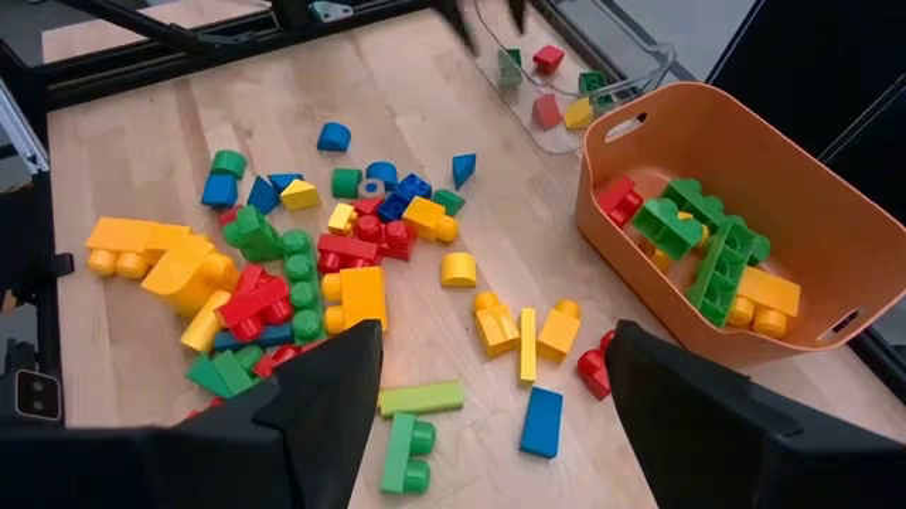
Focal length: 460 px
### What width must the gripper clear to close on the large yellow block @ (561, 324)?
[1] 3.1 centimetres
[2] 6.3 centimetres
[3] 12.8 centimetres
[1]

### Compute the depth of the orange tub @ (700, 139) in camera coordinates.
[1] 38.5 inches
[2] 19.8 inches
[2]

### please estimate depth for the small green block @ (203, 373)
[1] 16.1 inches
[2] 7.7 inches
[1]

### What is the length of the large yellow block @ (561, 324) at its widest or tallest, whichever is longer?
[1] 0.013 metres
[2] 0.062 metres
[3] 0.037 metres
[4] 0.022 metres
[2]

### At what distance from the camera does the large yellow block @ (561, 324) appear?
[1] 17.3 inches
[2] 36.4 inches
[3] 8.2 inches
[1]

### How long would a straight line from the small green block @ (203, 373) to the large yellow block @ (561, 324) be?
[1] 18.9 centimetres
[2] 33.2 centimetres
[2]

